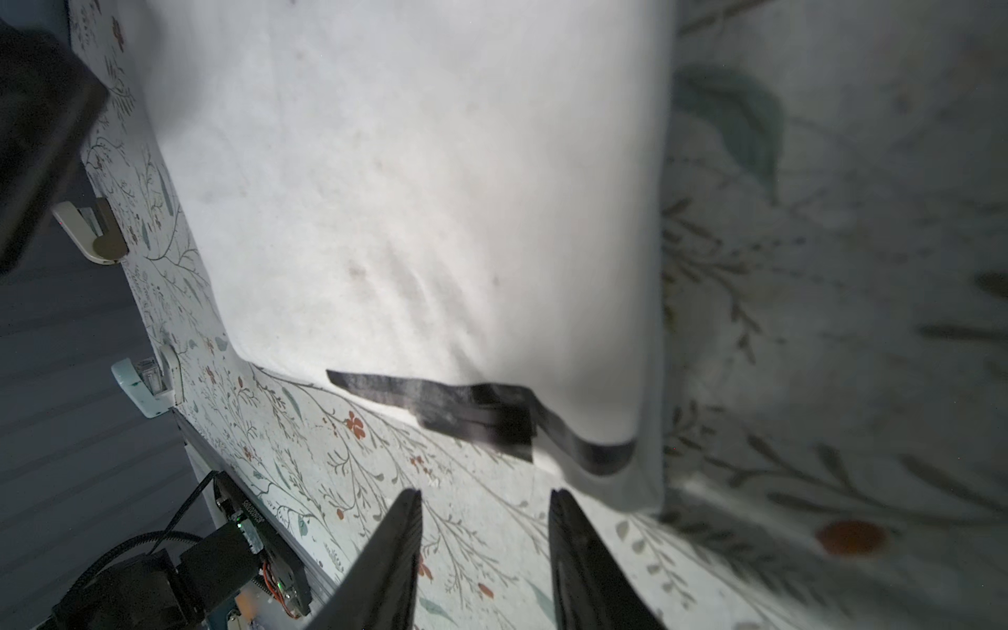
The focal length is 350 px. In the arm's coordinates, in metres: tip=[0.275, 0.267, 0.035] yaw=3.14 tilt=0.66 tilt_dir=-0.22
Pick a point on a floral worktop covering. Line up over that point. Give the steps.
Floral worktop covering: at (835, 276)
Going straight down, the gripper lands at: (528, 455)
Gap right in the picture ≈ 0.057 m
Gap up in the picture ≈ 0.064 m
Picture right, in the arm's axes = (cos(yaw), sin(yaw)) = (cos(3.14), sin(3.14)) = (-1.000, 0.002)
Picture up, in the arm's axes = (-sin(yaw), cos(yaw)) = (-0.002, -1.000)
Move = gap right * picture right + gap up * picture up = 0.057 * (-1.000, 0.002) + 0.064 * (-0.002, -1.000) = (-0.057, -0.064) m
Goal = tip + move = (0.275, 0.267) + (-0.057, -0.064) = (0.218, 0.203) m
Length of the move = sqrt((-0.057)^2 + (-0.064)^2) = 0.086 m
Already lined up (within 0.02 m)? 0.086 >= 0.02, so no
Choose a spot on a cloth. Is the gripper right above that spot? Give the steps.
Cloth: at (415, 156)
Going straight down, the gripper lands at: (528, 455)
Gap right in the picture ≈ -0.015 m
Gap up in the picture ≈ 0.082 m
Picture right, in the arm's axes = (cos(yaw), sin(yaw)) = (cos(3.14), sin(3.14)) = (-1.000, 0.002)
Picture up, in the arm's axes = (-sin(yaw), cos(yaw)) = (-0.002, -1.000)
Move = gap right * picture right + gap up * picture up = -0.015 * (-1.000, 0.002) + 0.082 * (-0.002, -1.000) = (0.015, -0.082) m
Goal = tip + move = (0.275, 0.267) + (0.015, -0.082) = (0.290, 0.185) m
Length of the move = sqrt(0.015^2 + (-0.082)^2) = 0.083 m
Lined up (within 0.02 m)? 0.083 >= 0.02, so no
